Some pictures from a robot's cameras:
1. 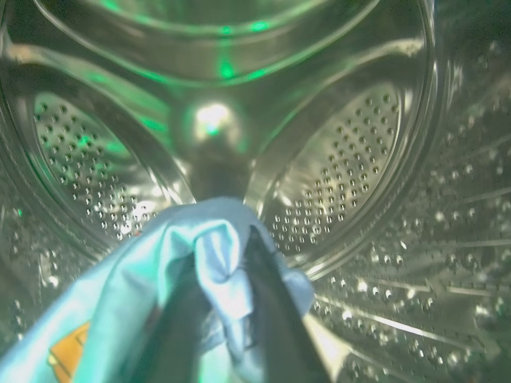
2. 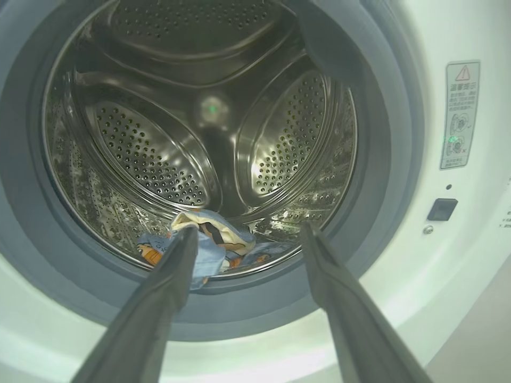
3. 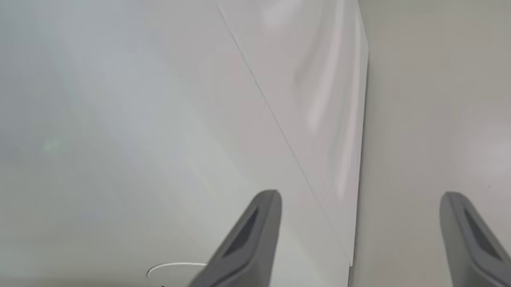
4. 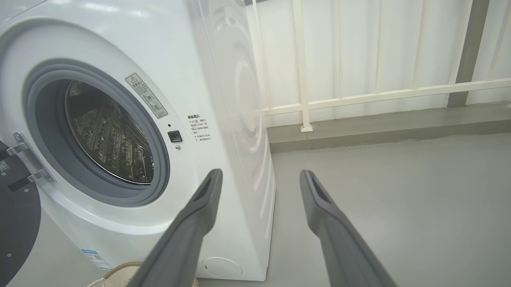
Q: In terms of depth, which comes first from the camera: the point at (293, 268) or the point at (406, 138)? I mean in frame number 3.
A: The point at (293, 268)
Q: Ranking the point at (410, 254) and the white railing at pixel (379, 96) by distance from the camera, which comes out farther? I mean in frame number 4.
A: The white railing at pixel (379, 96)
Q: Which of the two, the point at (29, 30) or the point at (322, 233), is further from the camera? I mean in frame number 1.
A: The point at (322, 233)
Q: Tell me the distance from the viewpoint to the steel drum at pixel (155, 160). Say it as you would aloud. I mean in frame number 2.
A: Fifty-three centimetres
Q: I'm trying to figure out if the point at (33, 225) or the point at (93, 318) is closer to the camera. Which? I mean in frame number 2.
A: The point at (33, 225)
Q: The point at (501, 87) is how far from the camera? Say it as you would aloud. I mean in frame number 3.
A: Fifty-one centimetres
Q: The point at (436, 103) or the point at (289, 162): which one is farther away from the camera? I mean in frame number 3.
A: The point at (436, 103)
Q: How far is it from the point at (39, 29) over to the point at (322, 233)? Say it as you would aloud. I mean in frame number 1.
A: Thirty-eight centimetres
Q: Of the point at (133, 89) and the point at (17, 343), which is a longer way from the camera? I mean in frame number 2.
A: The point at (133, 89)
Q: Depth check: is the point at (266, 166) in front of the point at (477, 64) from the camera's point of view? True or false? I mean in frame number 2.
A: False
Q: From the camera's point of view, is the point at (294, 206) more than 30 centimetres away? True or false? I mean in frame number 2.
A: True
